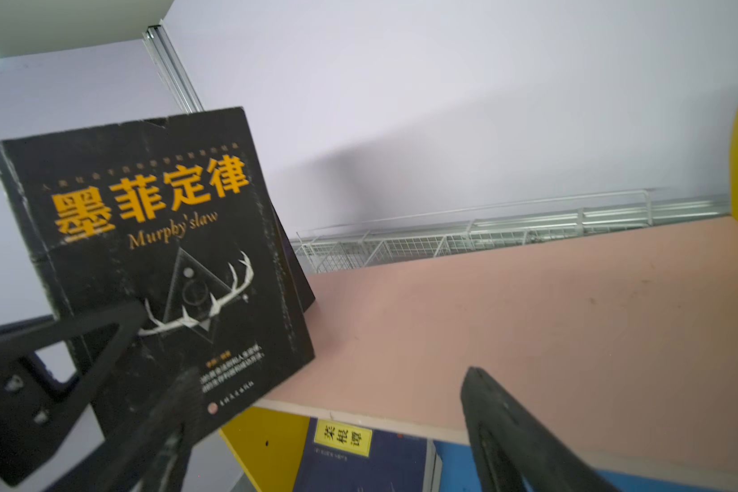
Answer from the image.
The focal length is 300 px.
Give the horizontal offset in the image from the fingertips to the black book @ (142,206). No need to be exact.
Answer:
left: 12 cm
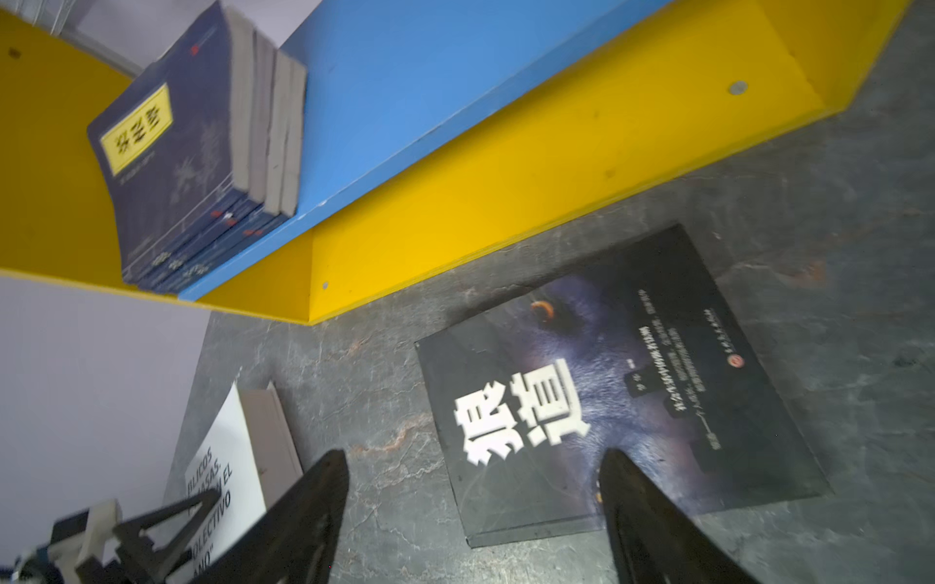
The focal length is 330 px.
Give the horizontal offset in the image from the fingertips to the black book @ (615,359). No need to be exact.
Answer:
right: 10 cm
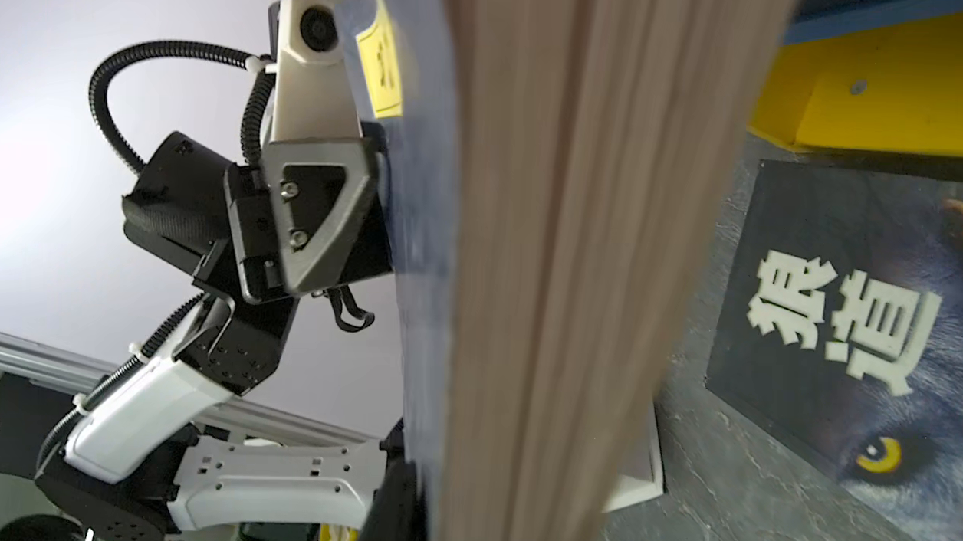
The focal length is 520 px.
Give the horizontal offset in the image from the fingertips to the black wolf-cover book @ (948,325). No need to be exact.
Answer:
right: 22 cm
